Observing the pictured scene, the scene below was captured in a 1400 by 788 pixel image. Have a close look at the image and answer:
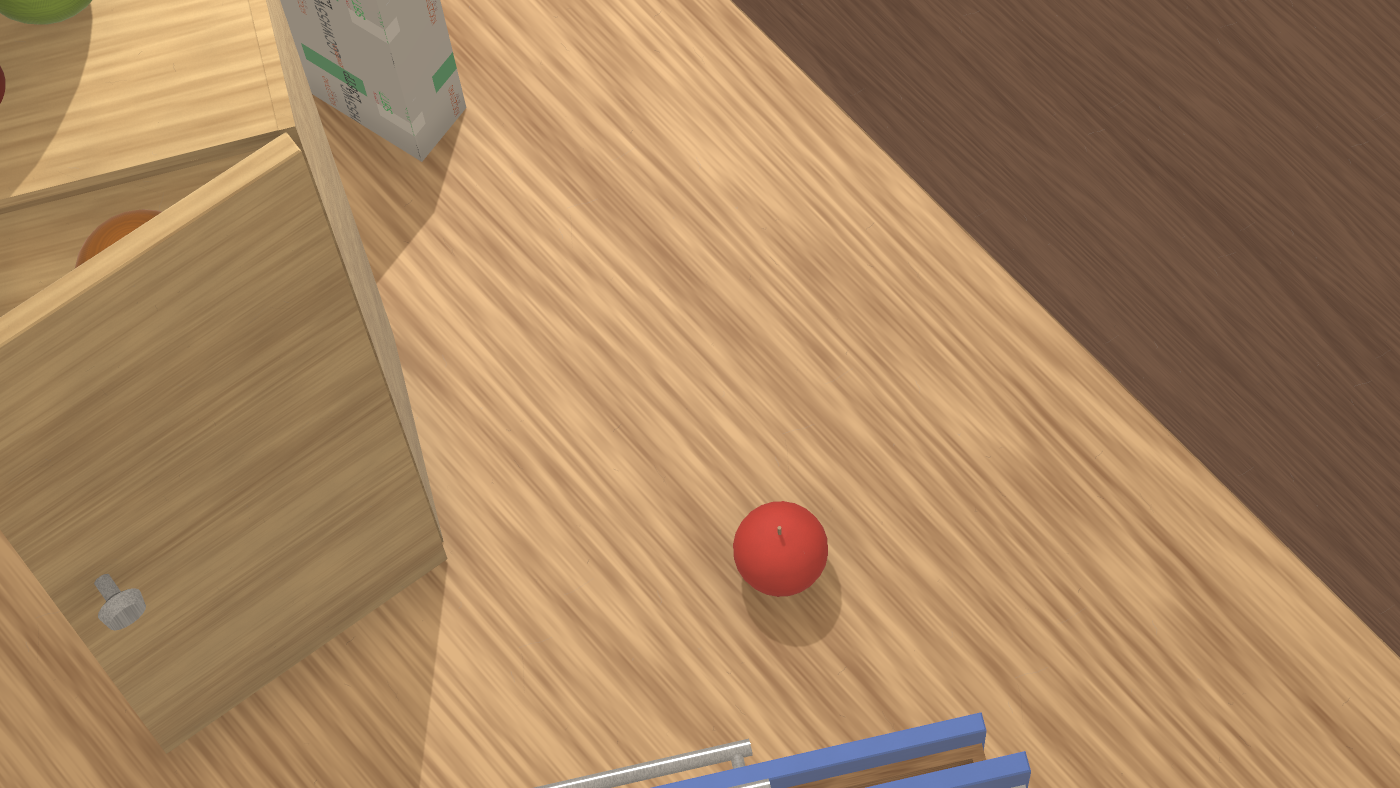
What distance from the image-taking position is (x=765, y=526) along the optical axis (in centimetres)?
191.5

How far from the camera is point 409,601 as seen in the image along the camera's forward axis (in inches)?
77.40

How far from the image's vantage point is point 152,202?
5.779 ft

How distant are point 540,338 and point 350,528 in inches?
10.34

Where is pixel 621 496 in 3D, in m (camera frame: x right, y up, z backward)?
(-0.053, -0.070, -1.989)

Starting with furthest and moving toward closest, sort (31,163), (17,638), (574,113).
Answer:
(574,113)
(17,638)
(31,163)

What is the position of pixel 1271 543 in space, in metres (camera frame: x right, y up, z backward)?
(0.381, -0.100, -1.954)

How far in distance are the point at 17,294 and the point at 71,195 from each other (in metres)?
0.070

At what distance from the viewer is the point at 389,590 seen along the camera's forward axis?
6.404ft

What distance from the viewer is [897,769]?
5.840 feet

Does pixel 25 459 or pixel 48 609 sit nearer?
pixel 25 459

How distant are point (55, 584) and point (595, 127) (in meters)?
0.622

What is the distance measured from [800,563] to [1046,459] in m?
0.197

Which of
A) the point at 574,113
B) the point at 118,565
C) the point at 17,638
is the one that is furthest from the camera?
the point at 574,113

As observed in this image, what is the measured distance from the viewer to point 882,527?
1971 mm

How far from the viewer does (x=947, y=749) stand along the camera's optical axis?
5.841 ft

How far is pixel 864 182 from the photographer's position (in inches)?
81.75

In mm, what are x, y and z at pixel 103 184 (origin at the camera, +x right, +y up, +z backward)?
(-359, 126, -1762)

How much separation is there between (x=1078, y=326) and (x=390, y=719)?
106.5cm

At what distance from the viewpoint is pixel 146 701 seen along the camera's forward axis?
6.042 feet

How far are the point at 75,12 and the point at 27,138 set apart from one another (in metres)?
0.067

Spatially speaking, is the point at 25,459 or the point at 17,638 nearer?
the point at 25,459
